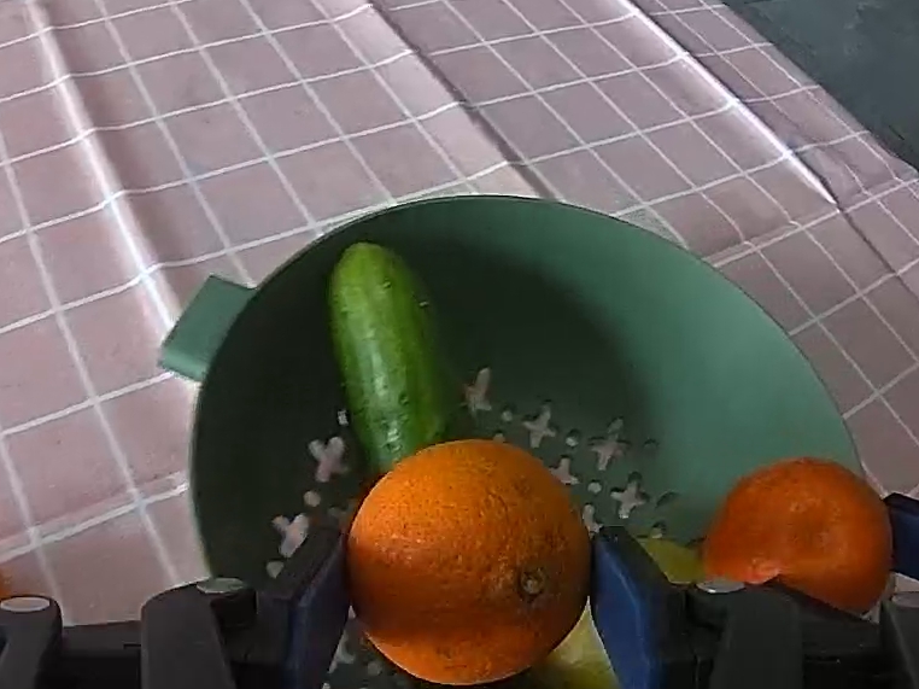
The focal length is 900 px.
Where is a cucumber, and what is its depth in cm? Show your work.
Position in the image: (387, 354)
Endpoints: (338, 366), (439, 336)
Size in pixels = √((439 - 338)² + (366 - 336)²) = 105 px
Physical size ≈ 3.1 cm
Depth = focal length × physical size / size in pixels = 900 × 3.1 / 105 = 26.6 cm
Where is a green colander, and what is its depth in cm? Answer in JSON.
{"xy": [729, 303], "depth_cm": 29.5}
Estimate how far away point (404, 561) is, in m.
0.134
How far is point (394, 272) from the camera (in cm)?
26.3
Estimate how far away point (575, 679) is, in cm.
23.7
